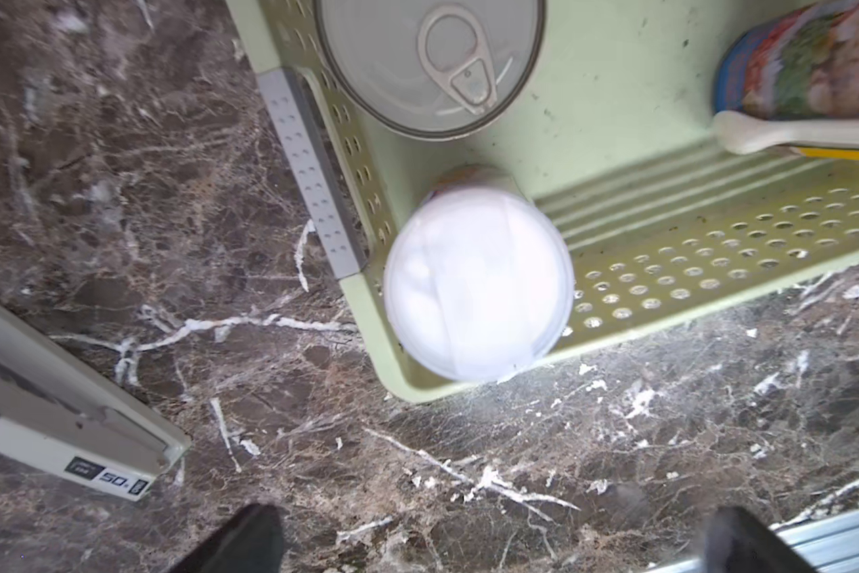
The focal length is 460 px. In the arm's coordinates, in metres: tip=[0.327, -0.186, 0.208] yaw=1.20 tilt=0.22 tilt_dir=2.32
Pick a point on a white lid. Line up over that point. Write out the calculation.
White lid: at (478, 282)
Going straight down, the gripper lands at: (475, 368)
Offset right in the picture ≈ 0.001 m
Offset up in the picture ≈ 0.030 m
Picture right, in the arm's axes = (cos(yaw), sin(yaw)) = (cos(1.20), sin(1.20)) = (0.362, 0.932)
Picture up, in the arm's axes = (-sin(yaw), cos(yaw)) = (-0.932, 0.362)
Move = offset right * picture right + offset up * picture up = 0.001 * (0.362, 0.932) + 0.030 * (-0.932, 0.362) = (-0.028, 0.012) m
New position = tip + move = (0.327, -0.186) + (-0.028, 0.012) = (0.299, -0.174) m
Length of the move = sqrt((-0.028)^2 + 0.012^2) = 0.030 m
Lined up before moving (within 0.02 m)? 0.030 >= 0.02, so no
